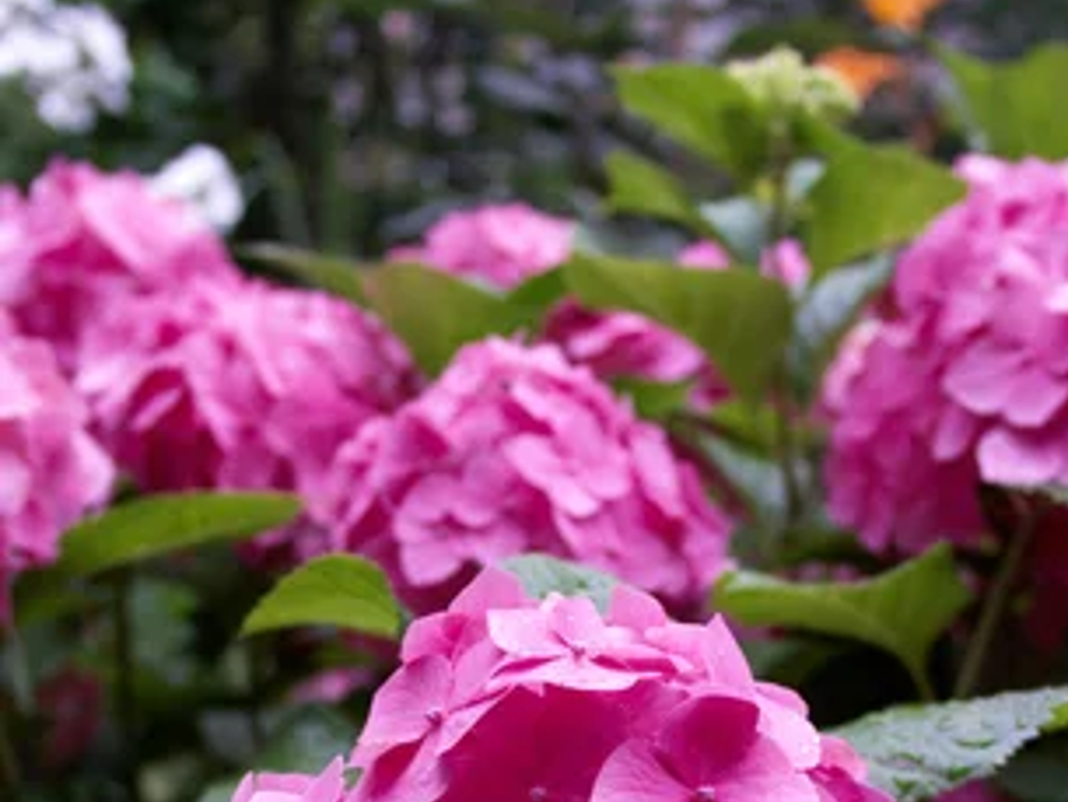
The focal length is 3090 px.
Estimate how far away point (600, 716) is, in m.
0.572
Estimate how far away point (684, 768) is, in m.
0.566
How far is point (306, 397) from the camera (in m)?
0.896
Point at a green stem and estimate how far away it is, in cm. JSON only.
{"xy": [996, 604], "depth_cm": 80.6}
